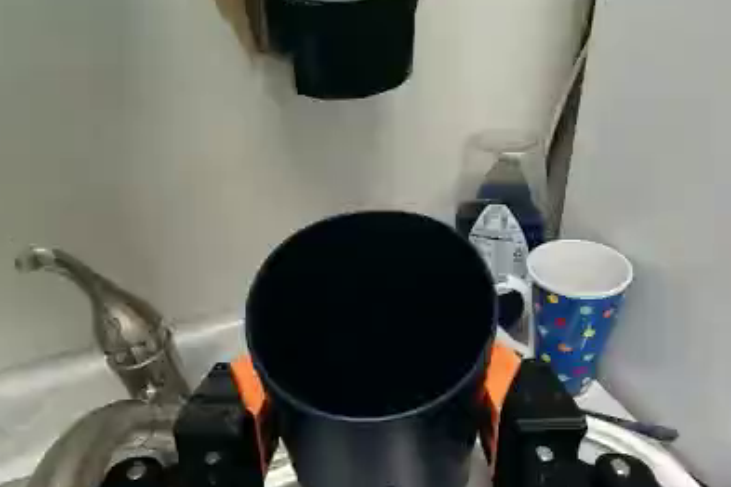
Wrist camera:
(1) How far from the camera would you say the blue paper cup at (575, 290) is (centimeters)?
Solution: About 38.6 cm.
